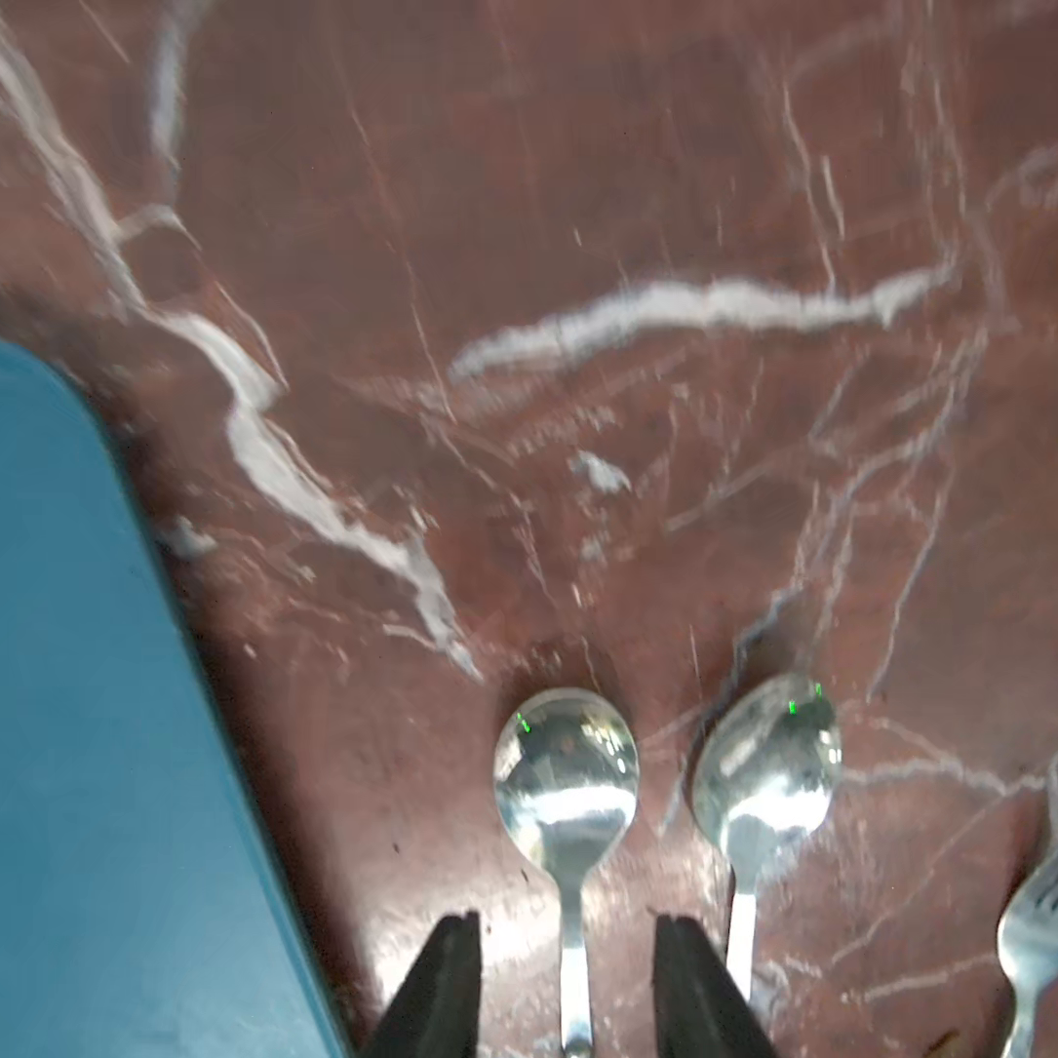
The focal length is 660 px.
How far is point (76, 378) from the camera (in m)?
0.16
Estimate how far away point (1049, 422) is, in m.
0.18
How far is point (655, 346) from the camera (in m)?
0.17
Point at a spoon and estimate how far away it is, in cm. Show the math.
Location: (764, 786)
Endpoints: (691, 802), (796, 846)
Span in the image = √((796 - 691)² + (846 - 802)²) = 114 px
Actual span ≈ 2.9 cm
Distance from the camera = focal length × actual span / span in the image = 660 × 2.9 / 114 = 16.8 cm
